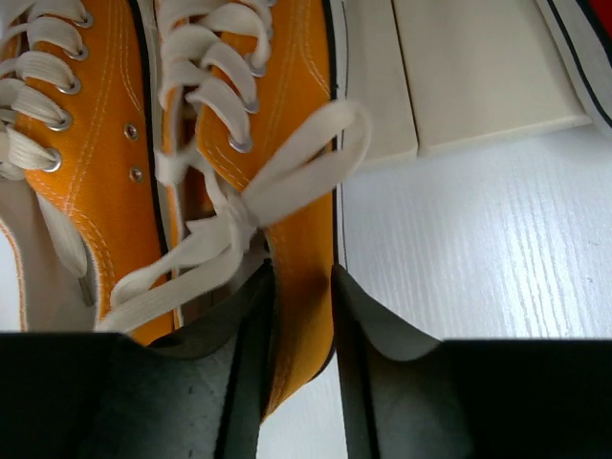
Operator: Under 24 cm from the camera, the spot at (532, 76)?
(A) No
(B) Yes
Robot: (B)
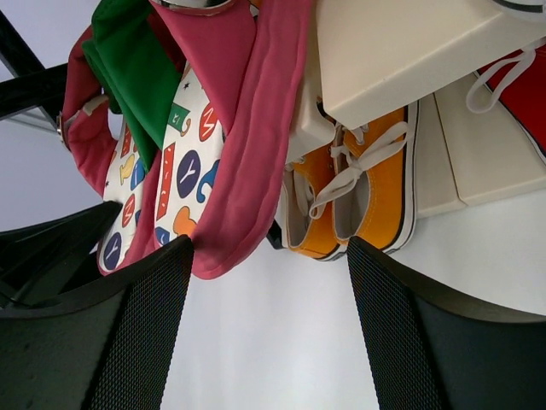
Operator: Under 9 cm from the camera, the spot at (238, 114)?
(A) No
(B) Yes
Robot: (A)
